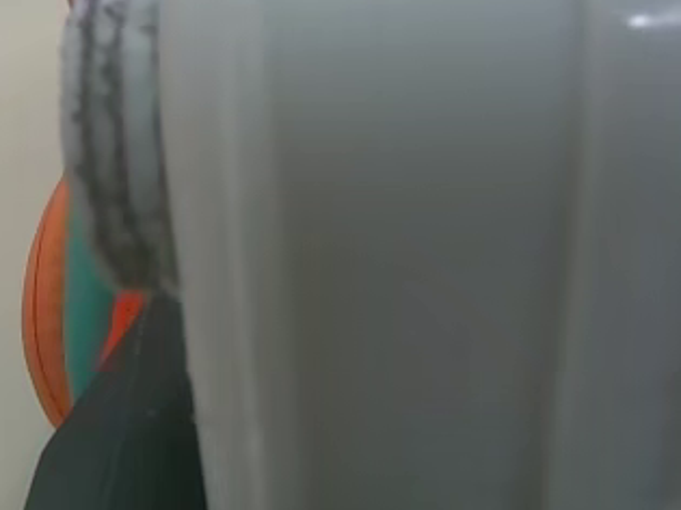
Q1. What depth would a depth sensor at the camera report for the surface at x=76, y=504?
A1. 0.060 metres.

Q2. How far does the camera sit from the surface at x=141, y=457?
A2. 0.063 metres.

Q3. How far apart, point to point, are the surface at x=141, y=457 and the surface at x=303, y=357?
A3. 0.015 metres.

